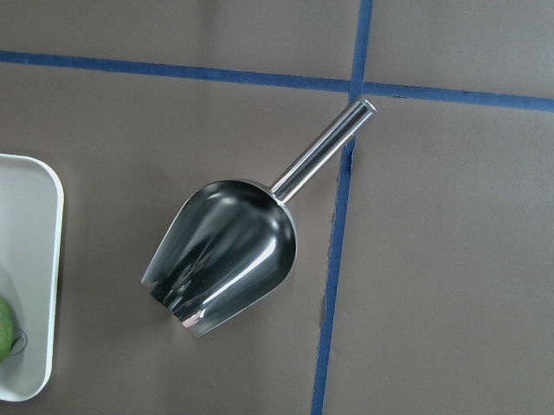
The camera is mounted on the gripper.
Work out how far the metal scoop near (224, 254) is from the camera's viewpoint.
It's roughly 319 mm from the lens.
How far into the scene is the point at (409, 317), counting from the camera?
344 mm or so.
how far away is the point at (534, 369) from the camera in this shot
About 339 mm.
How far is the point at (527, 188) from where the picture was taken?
I'd say 329 mm.
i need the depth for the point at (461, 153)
Maybe 330 mm.
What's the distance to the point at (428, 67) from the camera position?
Depth: 327 mm.
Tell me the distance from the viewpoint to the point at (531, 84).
Roughly 322 mm from the viewpoint.
